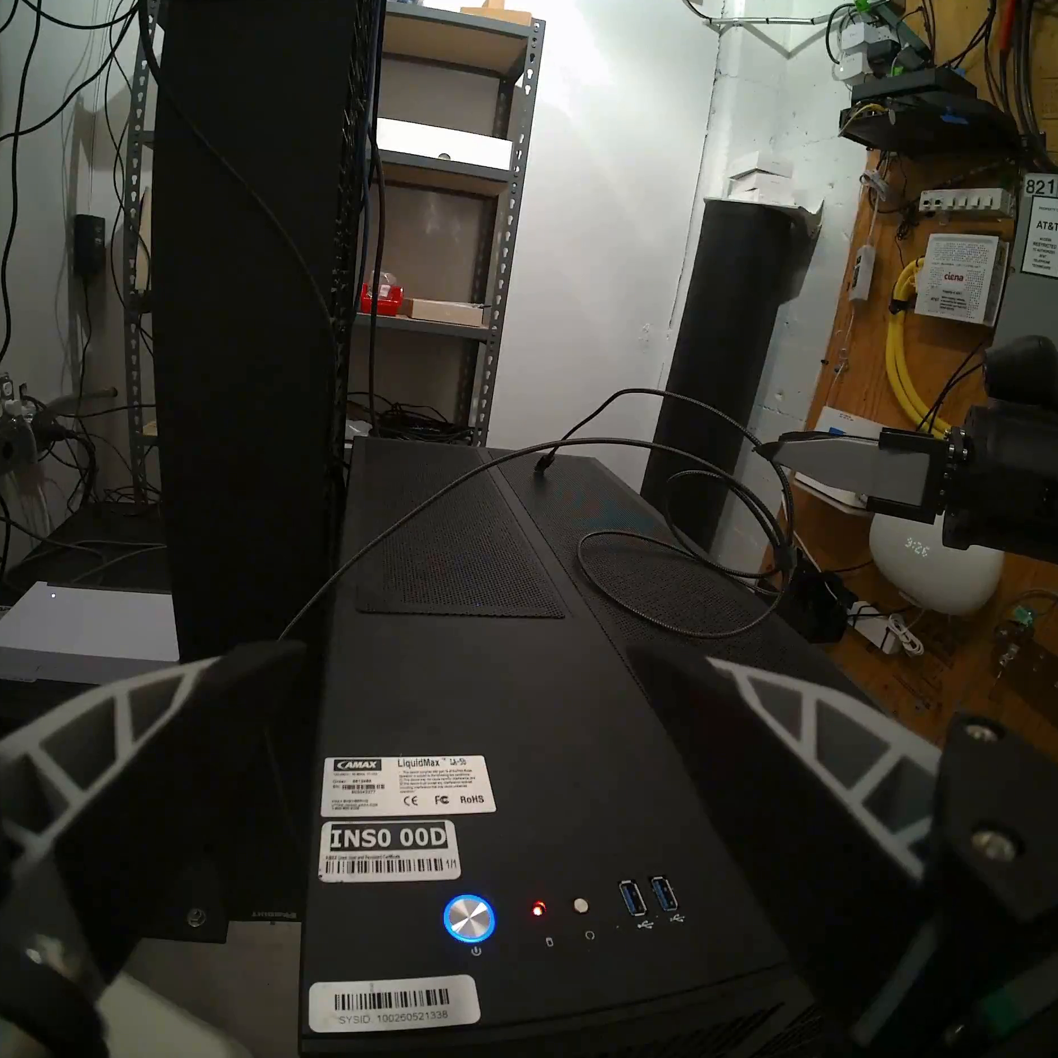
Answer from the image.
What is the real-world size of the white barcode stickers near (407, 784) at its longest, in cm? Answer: 7.0 cm
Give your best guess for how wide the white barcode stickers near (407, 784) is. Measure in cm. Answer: 2.6 cm
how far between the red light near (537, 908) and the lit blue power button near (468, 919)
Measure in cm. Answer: 2.5 cm
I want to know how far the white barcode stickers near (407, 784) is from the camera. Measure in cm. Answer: 22.2 cm
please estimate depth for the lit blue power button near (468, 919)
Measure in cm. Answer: 17.2 cm
